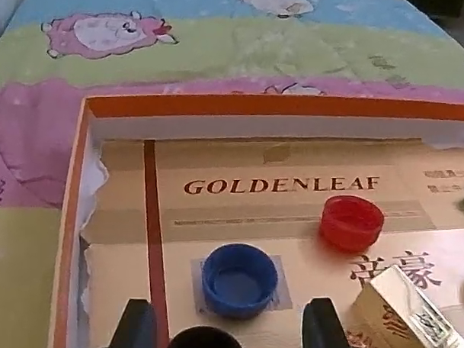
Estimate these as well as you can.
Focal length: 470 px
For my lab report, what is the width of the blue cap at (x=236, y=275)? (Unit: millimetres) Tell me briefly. The blue cap at (x=236, y=275) is approximately 31 millimetres in width.
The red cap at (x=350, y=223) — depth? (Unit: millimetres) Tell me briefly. The red cap at (x=350, y=223) appears at a camera distance of 222 millimetres.
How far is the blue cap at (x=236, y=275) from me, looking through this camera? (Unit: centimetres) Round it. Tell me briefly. The distance from the camera to the blue cap at (x=236, y=275) is 19 centimetres.
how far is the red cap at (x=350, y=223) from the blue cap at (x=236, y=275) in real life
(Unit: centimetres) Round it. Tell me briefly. Going straight from the blue cap at (x=236, y=275) to the red cap at (x=350, y=223) covers 7 centimetres.
